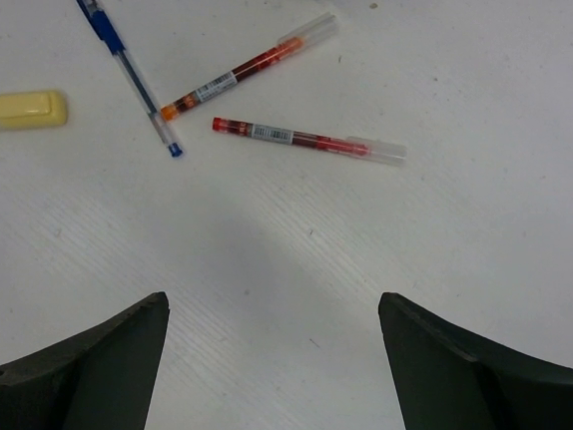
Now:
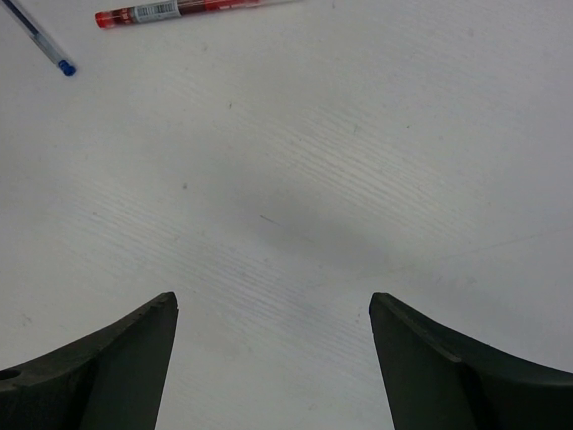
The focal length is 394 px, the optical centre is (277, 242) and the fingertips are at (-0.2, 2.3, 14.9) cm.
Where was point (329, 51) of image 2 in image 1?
[410, 214]
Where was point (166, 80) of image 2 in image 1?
[260, 193]
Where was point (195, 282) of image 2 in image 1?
[228, 385]
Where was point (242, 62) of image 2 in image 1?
[333, 200]
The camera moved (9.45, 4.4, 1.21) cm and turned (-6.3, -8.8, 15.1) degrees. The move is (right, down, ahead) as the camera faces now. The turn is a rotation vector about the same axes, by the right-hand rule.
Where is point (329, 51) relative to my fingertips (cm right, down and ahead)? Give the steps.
Same point in image 1: (410, 214)
Lens distortion: small
Corrected for the turn = (410, 214) rotated by (6.3, 8.8, -15.1) degrees = (465, 122)
Shift in x = 465 − 329 = 136 px
Pixels from centre = 465 − 277 = 188 px
Depth = (focal length × move right − pixels from centre × move ahead) / shift = (394 × 9.45 − 188 × 1.21) / 136 = (3723.3 − 227.48) / 136 = 3495.82 / 136 = 25.7 cm
Right of the camera = (x − centre x) × depth / focal length = (329 − 277) × 25.7 / 394 = 3.4 cm
Down from the camera = (y − centre y) × depth / focal length = (51 − 242) × 25.7 / 394 = -12.5 cm
Offset = (right, down, depth) − fingertips = (3.4, -12.5, 25.7) − (-0.2, 2.3, 14.9) = (3.6, -14.8, 10.8) cm
If I closed now, would that point be between the fingertips? no
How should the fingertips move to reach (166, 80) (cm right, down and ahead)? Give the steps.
Same point in image 1: (260, 193)
Lens distortion: small
Corrected for the turn = (260, 193) rotated by (6.3, 8.8, -15.1) degrees = (302, 147)
Shift in x = 302 − 166 = 136 px
Pixels from centre = 302 − 277 = 25 px
Depth = (focal length × move right − pixels from centre × move ahead) / shift = (394 × 9.45 − 25 × 1.21) / 136 = (3723.3 − 30.25) / 136 = 3693.05 / 136 = 27.2 cm
Right of the camera ≈ -7.7 cm
Down from the camera ≈ -11.3 cm
Offset = (right, down, depth) − fingertips = (-7.7, -11.3, 27.2) − (-0.2, 2.3, 14.9) = (-7.5, -13.6, 12.3) cm
If I closed now, would that point be between the fingertips? no
